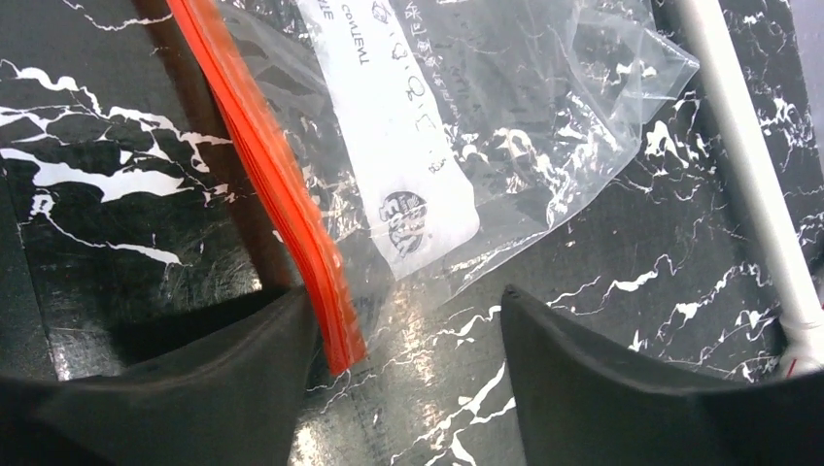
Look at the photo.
Prompt: Should the hand be moved left or right to match up with the red-orange zipper at pixel (x=258, y=138)? Reply in plain English.
Response: Left, that's it.

